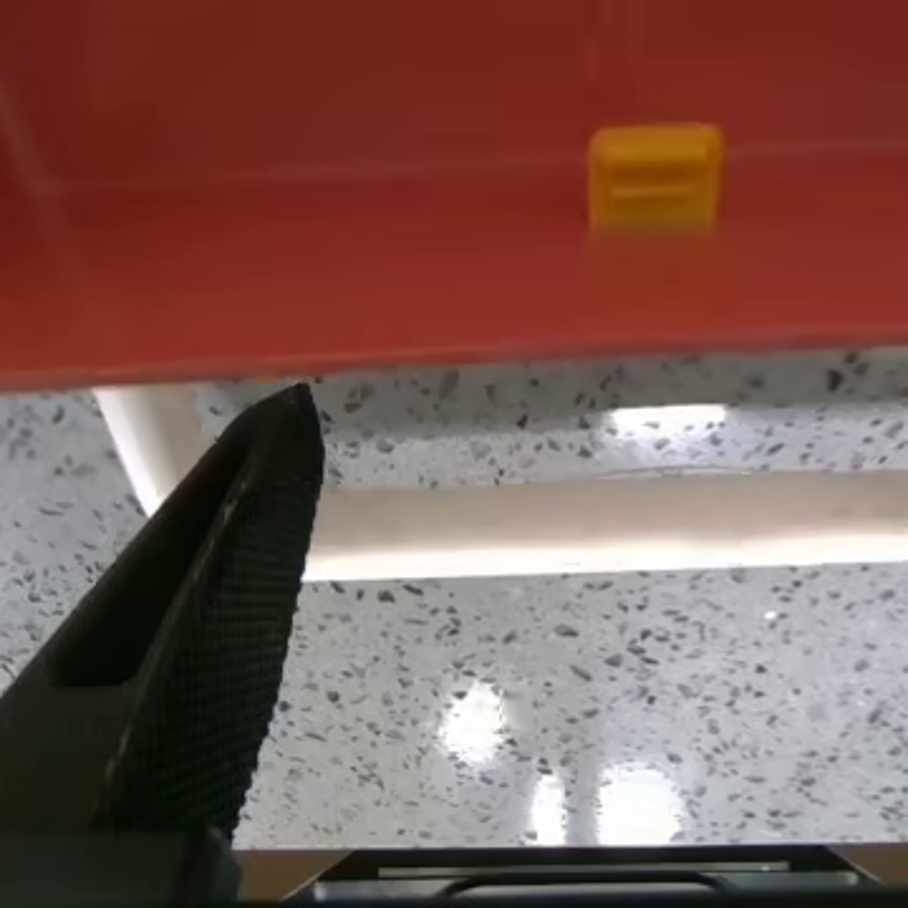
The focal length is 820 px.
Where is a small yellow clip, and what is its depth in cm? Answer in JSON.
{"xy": [657, 162], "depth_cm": 9.1}
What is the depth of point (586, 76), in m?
0.120
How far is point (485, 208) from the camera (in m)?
0.109
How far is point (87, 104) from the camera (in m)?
0.120
